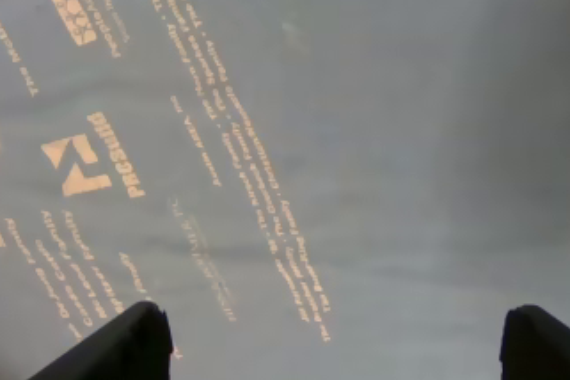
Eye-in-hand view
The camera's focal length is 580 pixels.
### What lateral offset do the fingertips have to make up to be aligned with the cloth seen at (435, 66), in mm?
42 mm right

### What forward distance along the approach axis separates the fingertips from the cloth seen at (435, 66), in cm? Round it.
Roughly 16 cm

